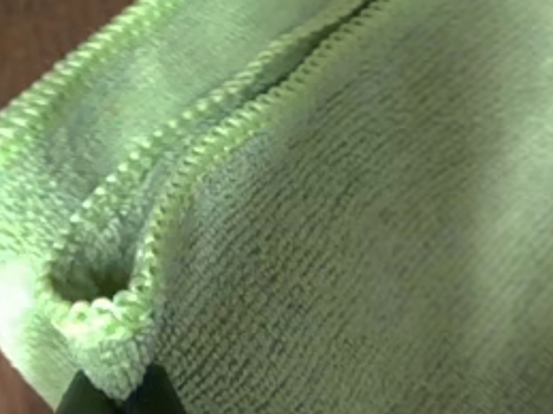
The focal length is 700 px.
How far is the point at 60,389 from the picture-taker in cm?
12.5

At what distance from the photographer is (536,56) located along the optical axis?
0.577 feet

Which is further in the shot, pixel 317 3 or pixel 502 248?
pixel 502 248

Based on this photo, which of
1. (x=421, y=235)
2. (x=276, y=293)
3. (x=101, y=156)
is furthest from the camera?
(x=421, y=235)

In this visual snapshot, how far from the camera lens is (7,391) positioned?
12.7 cm

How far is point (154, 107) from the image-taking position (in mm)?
125

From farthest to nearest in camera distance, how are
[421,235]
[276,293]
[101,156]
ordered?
1. [421,235]
2. [276,293]
3. [101,156]

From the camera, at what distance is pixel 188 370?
0.13 m

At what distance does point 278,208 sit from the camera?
140 millimetres

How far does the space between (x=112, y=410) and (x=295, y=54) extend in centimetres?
8.3

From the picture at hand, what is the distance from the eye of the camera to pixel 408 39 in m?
0.15

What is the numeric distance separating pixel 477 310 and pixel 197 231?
0.08 metres

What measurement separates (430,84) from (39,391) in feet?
0.34

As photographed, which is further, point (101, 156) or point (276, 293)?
point (276, 293)

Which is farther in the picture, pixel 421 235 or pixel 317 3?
pixel 421 235

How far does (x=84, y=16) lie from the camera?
0.12 metres

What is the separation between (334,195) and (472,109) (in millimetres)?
41

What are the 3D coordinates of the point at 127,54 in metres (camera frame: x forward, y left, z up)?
(0.123, 0.027, 0.028)

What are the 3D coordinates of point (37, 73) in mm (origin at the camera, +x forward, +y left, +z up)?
(122, 44, 25)

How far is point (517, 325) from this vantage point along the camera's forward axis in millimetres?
180

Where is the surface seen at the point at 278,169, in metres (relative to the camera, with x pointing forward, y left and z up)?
(0.139, 0.000, 0.007)

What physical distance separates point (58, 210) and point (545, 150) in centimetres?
12.0

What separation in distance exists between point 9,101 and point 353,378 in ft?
0.30
